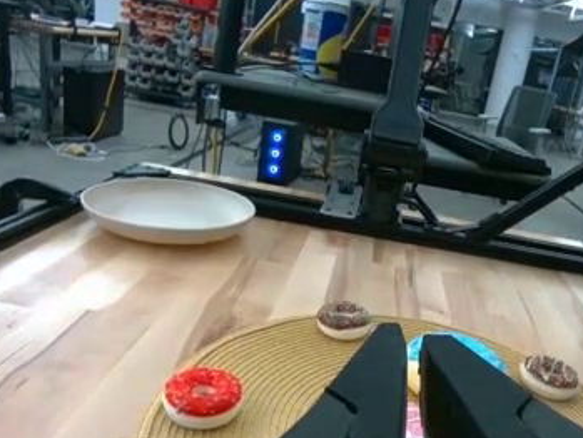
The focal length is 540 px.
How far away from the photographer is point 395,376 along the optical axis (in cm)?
7.7

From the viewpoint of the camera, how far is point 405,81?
659 millimetres

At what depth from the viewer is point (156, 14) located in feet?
14.330

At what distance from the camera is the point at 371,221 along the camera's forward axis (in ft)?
2.415

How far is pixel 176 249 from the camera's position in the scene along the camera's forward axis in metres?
0.580

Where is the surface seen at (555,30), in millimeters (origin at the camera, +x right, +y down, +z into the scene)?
(2012, -1440, 3971)

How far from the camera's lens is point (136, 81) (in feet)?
15.047

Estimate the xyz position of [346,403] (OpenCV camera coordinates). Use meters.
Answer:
(0.007, 0.024, 0.070)

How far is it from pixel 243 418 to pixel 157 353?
99 millimetres

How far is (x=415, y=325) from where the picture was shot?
19.11 inches

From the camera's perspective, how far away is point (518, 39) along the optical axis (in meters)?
4.003

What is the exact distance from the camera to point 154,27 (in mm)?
4400

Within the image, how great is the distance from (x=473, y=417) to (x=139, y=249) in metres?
0.534

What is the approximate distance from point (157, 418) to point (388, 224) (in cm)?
47.1

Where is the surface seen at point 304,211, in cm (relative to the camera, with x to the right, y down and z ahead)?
(2.0, -0.9, 73.5)
